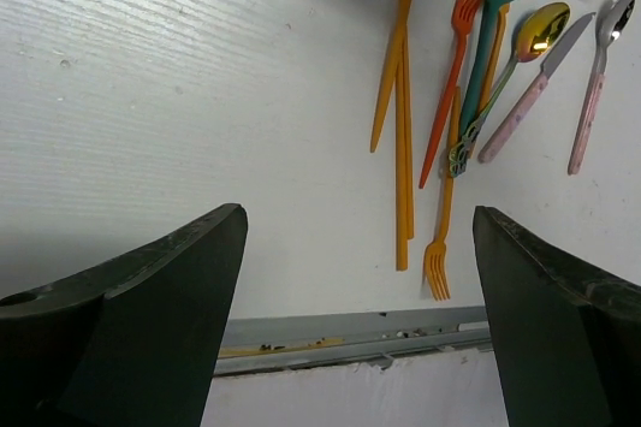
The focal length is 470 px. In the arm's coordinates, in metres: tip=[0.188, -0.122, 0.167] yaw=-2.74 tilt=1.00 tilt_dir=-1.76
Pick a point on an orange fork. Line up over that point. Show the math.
Orange fork: pixel (470, 1)
Where the gripper would land: (188, 168)
Offset right in the image ≈ 0.225 m
Offset up in the image ≈ 0.122 m
Image right, in the arm's axes = (cos(yaw), sin(yaw)) = (cos(-2.74), sin(-2.74)) = (-0.920, -0.391)
Image up, in the arm's axes = (-sin(yaw), cos(yaw)) = (0.391, -0.920)
Move = offset right × image right + offset up × image up = 0.225 × (-0.920, -0.391) + 0.122 × (0.391, -0.920) = (-0.159, -0.200) m
Target = tip + move = (0.188, -0.122) + (-0.159, -0.200) = (0.029, -0.322) m
Distance to move = √((-0.159)² + (-0.200)²) = 0.256 m
Lined up before moving (within 0.02 m)? 0.256 ≥ 0.02, so no
